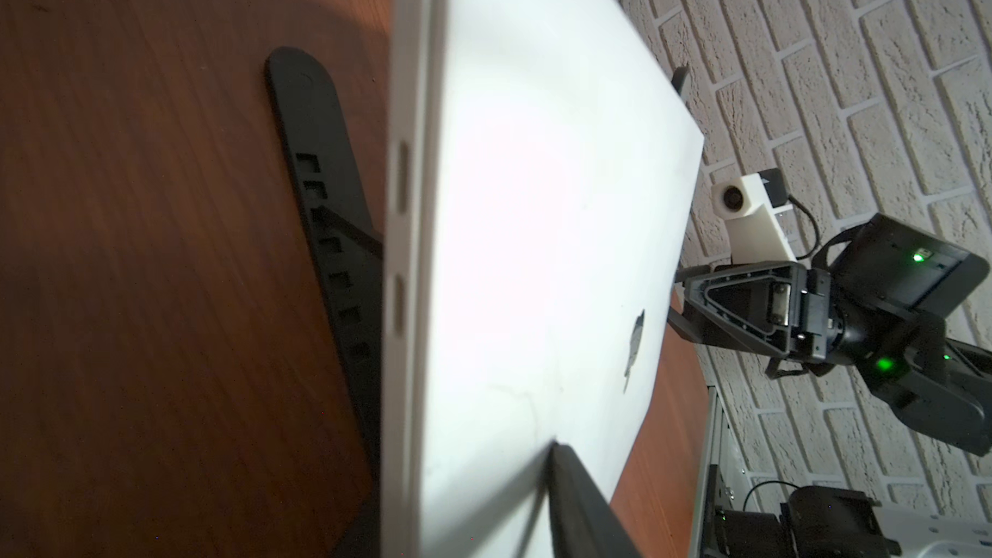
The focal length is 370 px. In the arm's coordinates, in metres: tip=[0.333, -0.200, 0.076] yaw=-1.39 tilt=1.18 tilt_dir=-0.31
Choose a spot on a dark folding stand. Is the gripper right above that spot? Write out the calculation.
Dark folding stand: at (321, 186)
Spot straight below the gripper: (349, 460)
Error right in the picture ~ -0.033 m
Error up in the picture ~ 0.096 m
Picture right, in the arm's axes = (cos(yaw), sin(yaw)) = (cos(-1.39), sin(-1.39)) = (0.180, -0.984)
Picture up, in the arm's axes = (-sin(yaw), cos(yaw)) = (0.984, 0.180)
Move = error right * picture right + error up * picture up = -0.033 * (0.180, -0.984) + 0.096 * (0.984, 0.180) = (0.089, 0.050) m
Goal = tip + move = (0.333, -0.200) + (0.089, 0.050) = (0.422, -0.150) m
Length of the move = sqrt(0.089**2 + 0.050**2) = 0.102 m
Lined up (within 0.02 m)? 0.102 >= 0.02, so no
